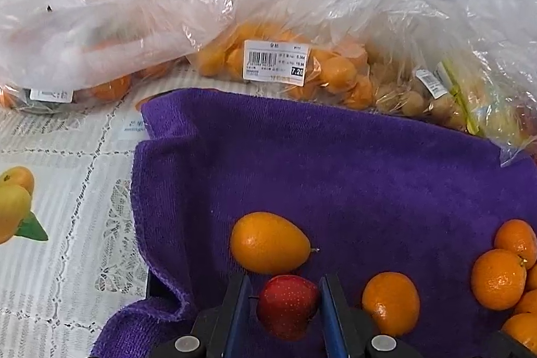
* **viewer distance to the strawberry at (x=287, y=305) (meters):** 0.106
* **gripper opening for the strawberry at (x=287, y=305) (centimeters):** 2.0
